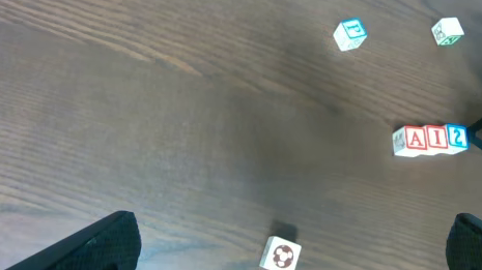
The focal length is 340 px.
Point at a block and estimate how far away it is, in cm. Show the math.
Position in the image: (282, 250)
Edge pixels: (265, 250), (297, 262)
Apparent size = √((297 − 265)² + (262 − 250)²) = 34 px
True size ≈ 3.3 cm
Depth = focal length × true size / apparent size = 340 × 3.3 / 34 = 33.0 cm
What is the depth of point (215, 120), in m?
0.39
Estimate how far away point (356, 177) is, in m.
0.41
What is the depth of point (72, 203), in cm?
32.6
